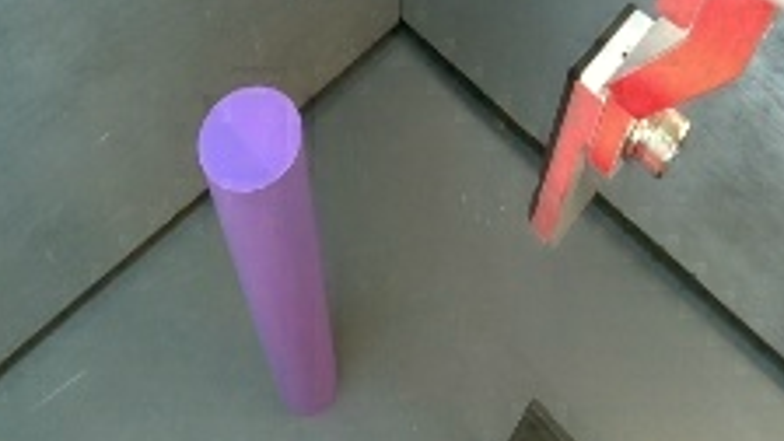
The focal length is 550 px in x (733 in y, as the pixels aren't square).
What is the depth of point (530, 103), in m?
0.357
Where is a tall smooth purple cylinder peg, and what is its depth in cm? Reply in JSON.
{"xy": [250, 152], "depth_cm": 16.7}
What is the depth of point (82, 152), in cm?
30.1
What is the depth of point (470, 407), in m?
0.284
